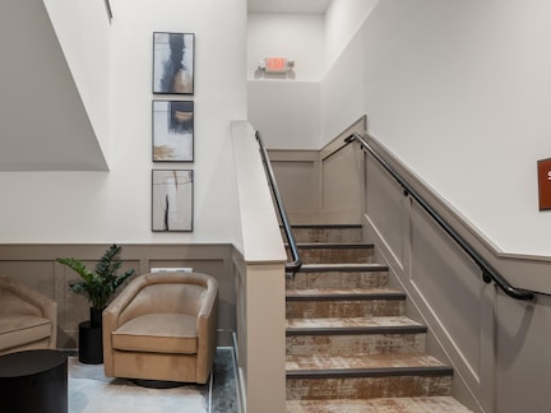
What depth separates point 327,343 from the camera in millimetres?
2530

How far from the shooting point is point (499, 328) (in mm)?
2094

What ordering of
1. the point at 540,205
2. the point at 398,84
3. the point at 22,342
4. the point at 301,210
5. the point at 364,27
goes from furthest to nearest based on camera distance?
the point at 301,210 → the point at 364,27 → the point at 398,84 → the point at 22,342 → the point at 540,205

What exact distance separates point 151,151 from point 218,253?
123 cm

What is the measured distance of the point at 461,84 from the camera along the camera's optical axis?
253 centimetres

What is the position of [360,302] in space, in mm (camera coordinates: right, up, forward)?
(614, -718, 2879)

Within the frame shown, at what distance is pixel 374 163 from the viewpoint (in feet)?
11.9

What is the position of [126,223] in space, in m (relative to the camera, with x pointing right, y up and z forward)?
(-1.50, -0.18, 3.73)

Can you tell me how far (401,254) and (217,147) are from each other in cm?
203

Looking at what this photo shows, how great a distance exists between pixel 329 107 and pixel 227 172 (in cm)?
185

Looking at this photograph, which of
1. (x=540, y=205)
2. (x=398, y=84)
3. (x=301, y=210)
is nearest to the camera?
(x=540, y=205)

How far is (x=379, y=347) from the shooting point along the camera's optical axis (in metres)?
2.59

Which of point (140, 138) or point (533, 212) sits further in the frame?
point (140, 138)

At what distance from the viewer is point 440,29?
9.04 feet

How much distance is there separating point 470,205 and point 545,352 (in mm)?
873

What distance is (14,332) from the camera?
2.68 meters

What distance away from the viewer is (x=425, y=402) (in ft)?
7.51

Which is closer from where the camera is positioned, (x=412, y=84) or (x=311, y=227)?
(x=412, y=84)

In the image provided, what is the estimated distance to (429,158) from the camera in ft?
9.36

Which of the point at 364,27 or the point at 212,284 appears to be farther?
the point at 364,27

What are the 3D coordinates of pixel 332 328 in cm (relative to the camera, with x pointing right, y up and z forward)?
(37, -81, 255)

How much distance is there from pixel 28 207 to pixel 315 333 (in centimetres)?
306

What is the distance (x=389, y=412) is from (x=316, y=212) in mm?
3124
